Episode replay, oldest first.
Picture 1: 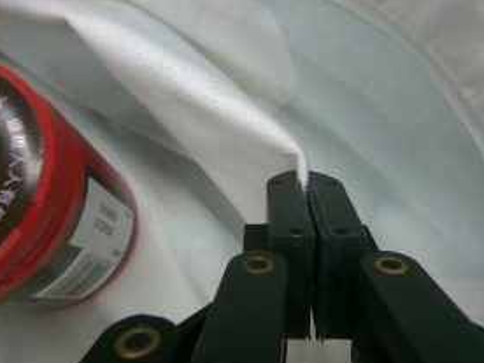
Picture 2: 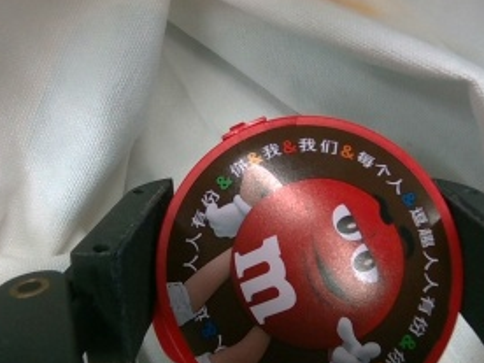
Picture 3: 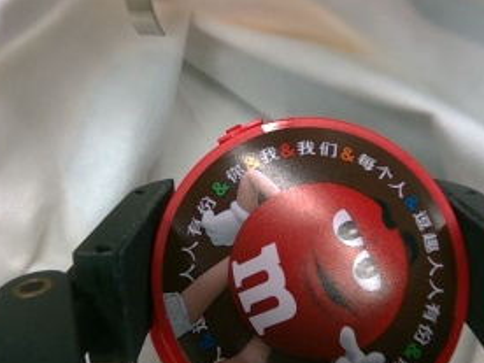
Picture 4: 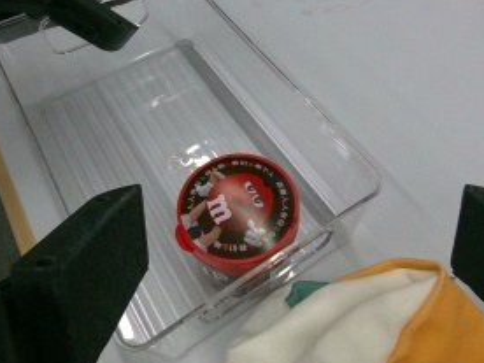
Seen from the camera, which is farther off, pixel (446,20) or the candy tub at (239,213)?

pixel (446,20)

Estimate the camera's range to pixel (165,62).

14in

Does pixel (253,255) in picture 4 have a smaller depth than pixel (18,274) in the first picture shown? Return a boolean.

false

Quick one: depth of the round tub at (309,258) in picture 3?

3in

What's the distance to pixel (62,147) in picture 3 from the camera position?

6in

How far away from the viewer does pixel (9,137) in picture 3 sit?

5in

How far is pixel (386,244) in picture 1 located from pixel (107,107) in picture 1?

5in

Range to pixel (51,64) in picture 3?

5in

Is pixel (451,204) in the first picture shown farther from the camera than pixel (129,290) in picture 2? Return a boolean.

true

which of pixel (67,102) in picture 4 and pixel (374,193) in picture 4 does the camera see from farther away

pixel (67,102) in picture 4

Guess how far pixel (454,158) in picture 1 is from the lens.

6in

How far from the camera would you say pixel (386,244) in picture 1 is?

6in

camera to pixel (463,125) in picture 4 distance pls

12in

